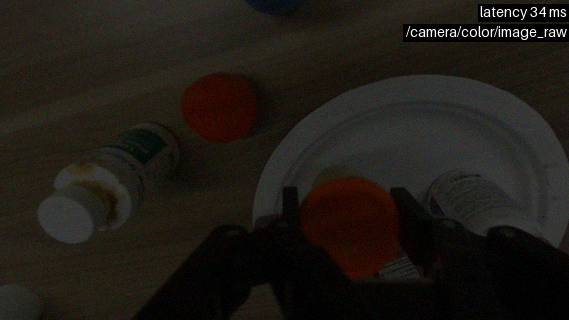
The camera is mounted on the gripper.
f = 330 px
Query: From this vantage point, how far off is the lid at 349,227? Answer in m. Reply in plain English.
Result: The lid at 349,227 sits 0.158 m from the camera.
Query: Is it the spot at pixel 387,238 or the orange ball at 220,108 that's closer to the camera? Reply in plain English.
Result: Of the spot at pixel 387,238 and the orange ball at 220,108, nearest the camera position is the spot at pixel 387,238.
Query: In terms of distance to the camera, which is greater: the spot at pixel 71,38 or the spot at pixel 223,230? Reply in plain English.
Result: Comparing the spot at pixel 71,38 with the spot at pixel 223,230, the object at greater depth is the spot at pixel 71,38.
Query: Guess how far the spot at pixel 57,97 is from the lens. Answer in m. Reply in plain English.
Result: The distance between the lens and the spot at pixel 57,97 is 0.230 m.
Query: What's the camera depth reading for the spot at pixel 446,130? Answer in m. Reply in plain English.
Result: The depth of the spot at pixel 446,130 is 0.219 m.
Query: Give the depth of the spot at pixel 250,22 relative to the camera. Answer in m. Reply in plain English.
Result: The distance from the camera to the spot at pixel 250,22 is 0.203 m.
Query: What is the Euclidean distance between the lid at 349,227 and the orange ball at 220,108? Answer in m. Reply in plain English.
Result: In the real scene, the lid at 349,227 and the orange ball at 220,108 are separated by 0.094 m, point to point.
